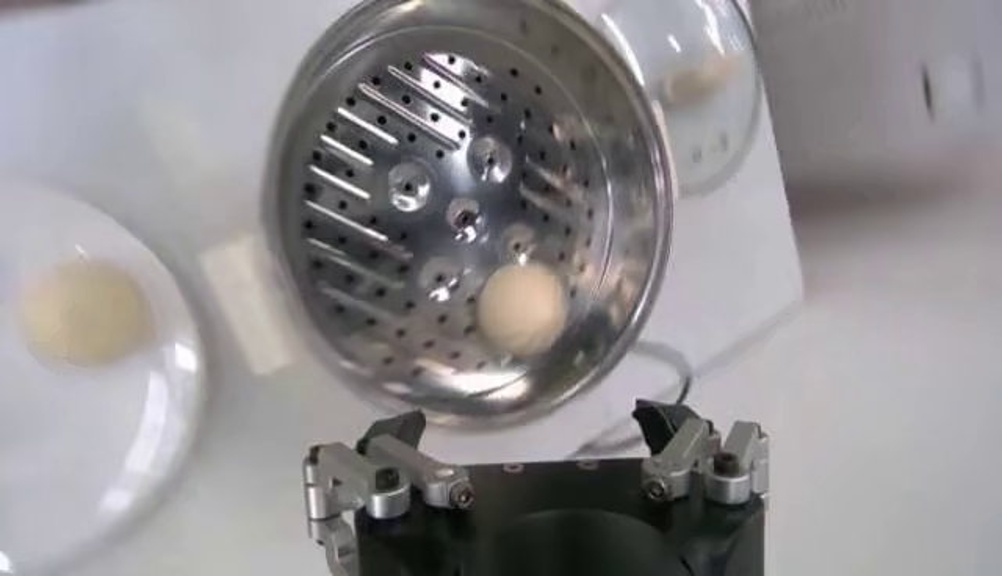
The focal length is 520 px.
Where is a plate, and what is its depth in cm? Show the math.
Pixel: (99, 424)
Edges: (102, 213), (102, 543)
Size in the image = 543 − 213 = 330 px
Actual size ≈ 28.9 cm
Distance from the camera = focal length × actual size / size in the image = 520 × 28.9 / 330 = 45.5 cm
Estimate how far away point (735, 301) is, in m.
0.752
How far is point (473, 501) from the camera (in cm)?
14.8
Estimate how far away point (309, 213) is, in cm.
35.9
